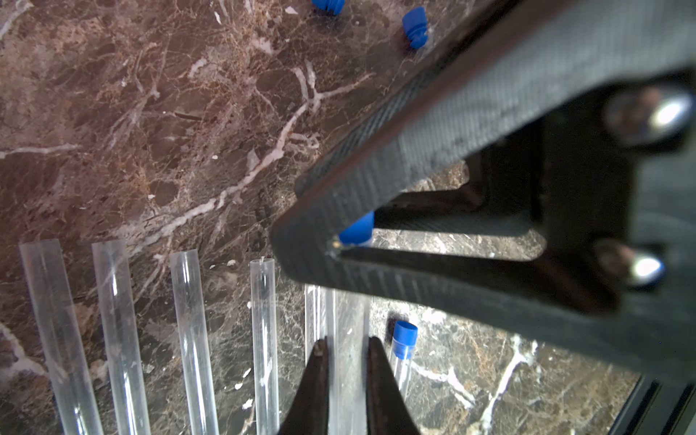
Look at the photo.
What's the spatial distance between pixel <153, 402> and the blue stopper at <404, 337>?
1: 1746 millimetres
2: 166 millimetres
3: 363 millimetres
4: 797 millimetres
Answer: 2
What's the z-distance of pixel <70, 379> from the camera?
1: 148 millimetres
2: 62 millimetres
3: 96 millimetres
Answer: 1
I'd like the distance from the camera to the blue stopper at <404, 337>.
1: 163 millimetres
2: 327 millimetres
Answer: 1
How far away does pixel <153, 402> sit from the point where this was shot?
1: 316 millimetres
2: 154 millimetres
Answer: 2
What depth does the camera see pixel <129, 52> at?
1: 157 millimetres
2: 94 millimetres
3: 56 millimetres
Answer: 1
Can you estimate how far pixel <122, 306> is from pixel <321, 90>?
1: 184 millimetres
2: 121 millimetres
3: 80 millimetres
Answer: 1
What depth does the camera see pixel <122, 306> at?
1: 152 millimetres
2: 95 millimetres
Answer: 1
